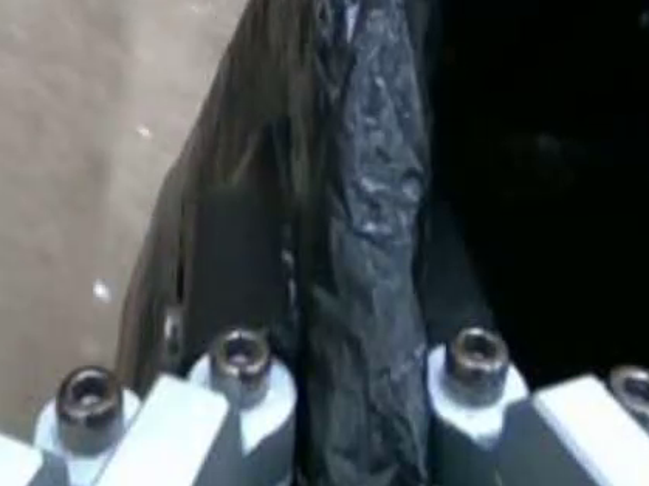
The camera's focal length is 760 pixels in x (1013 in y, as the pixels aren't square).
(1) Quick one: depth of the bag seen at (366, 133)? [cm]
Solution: 9.9
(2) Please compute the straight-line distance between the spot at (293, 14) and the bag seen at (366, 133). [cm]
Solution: 2.5
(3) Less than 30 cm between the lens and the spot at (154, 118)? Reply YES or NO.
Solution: NO
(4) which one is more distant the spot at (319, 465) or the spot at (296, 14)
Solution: spot at (296, 14)
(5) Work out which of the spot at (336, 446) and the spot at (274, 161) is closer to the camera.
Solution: spot at (336, 446)
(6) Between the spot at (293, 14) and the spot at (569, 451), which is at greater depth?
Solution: spot at (293, 14)
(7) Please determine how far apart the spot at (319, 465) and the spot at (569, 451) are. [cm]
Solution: 2.8
